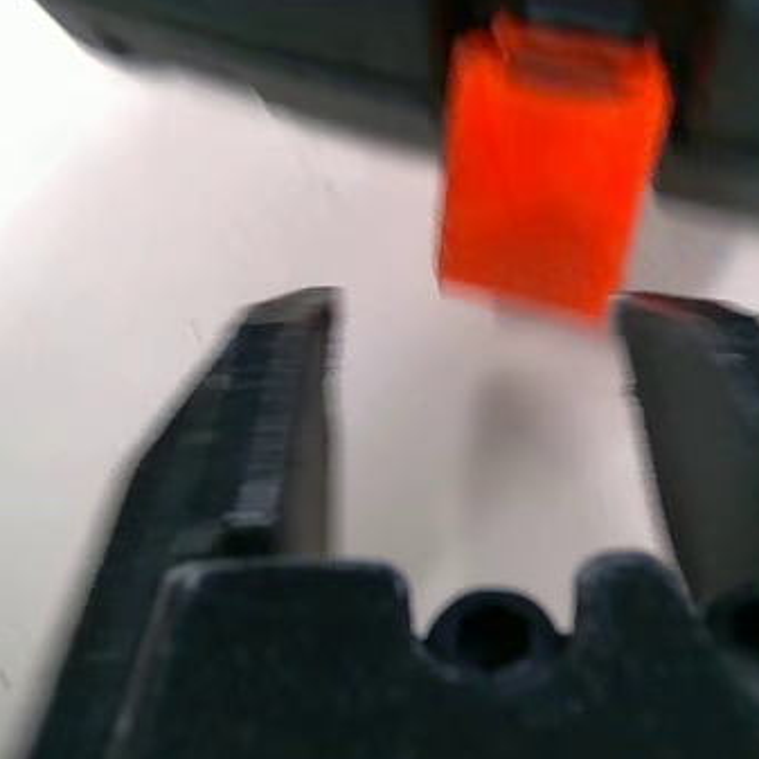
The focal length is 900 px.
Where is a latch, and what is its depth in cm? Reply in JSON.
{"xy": [552, 176], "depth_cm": 11.3}
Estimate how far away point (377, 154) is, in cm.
15.5
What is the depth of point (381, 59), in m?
0.131
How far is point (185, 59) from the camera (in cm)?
15.4
